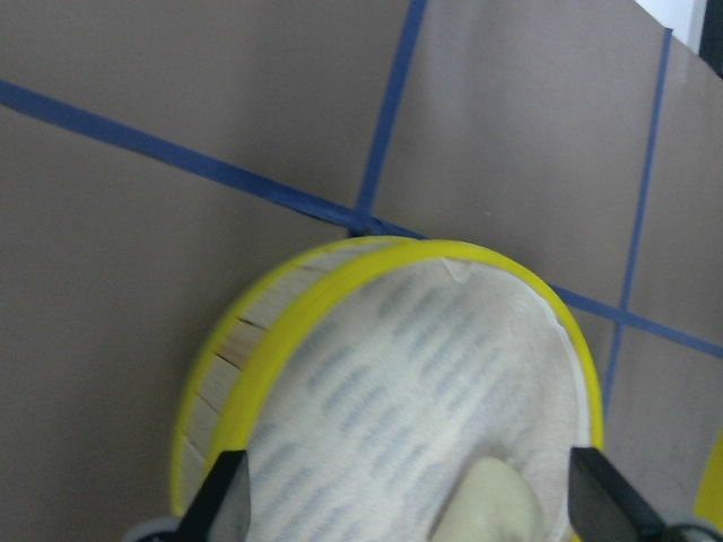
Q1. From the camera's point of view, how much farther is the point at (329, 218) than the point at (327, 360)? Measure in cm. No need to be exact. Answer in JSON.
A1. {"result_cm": 4}

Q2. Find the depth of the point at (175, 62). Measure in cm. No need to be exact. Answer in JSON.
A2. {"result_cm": 24}

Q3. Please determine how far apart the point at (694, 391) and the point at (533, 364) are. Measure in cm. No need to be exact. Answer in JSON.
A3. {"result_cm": 26}

